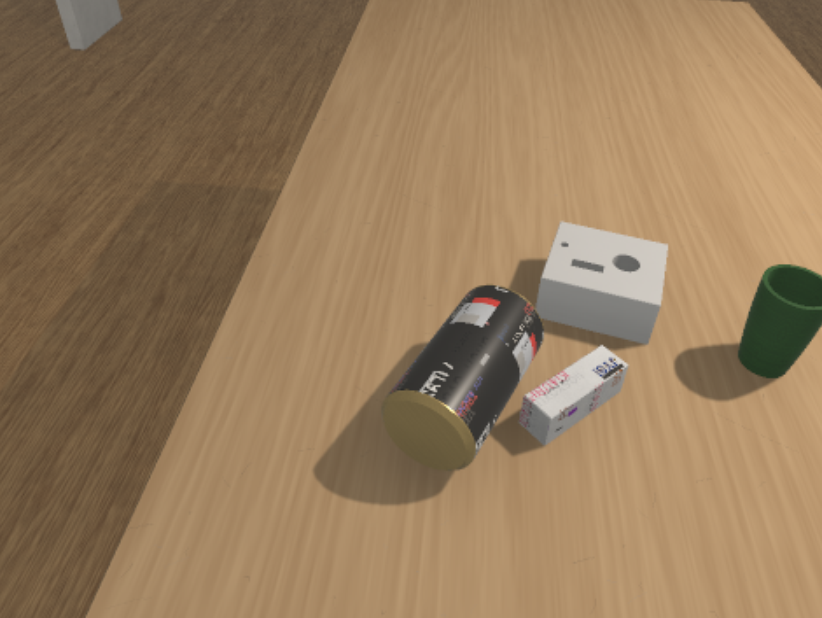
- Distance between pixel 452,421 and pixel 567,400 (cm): 9.3
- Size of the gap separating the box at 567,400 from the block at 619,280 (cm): 4.4
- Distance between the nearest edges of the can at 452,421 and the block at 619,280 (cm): 4.9
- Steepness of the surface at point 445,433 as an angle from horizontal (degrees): 90
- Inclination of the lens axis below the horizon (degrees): 42
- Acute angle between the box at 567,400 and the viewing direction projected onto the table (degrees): 52
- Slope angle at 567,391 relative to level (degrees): 1
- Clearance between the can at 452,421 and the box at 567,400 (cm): 0.7
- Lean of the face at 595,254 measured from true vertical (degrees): 88
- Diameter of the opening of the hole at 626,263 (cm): 2.2
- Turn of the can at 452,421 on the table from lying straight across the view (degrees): 60
